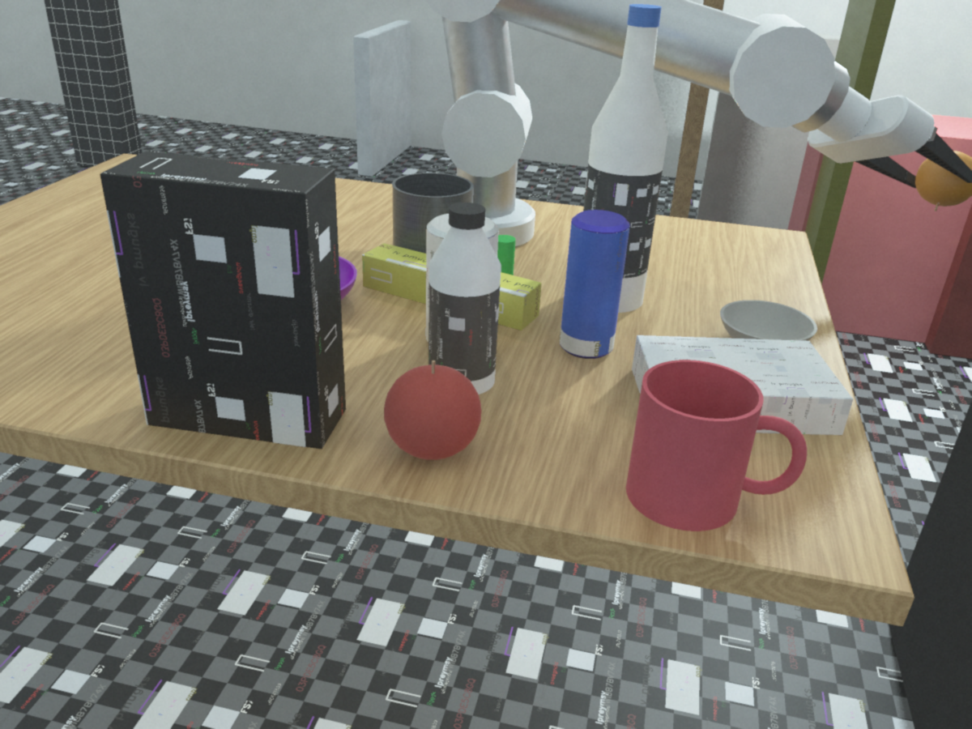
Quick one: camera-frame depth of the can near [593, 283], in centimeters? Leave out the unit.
76.0
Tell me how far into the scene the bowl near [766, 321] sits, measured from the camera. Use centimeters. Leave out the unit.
86.9
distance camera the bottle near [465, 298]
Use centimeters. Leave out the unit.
68.6
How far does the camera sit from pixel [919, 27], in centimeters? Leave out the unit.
320.0
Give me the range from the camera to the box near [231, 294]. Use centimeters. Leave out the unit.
60.0
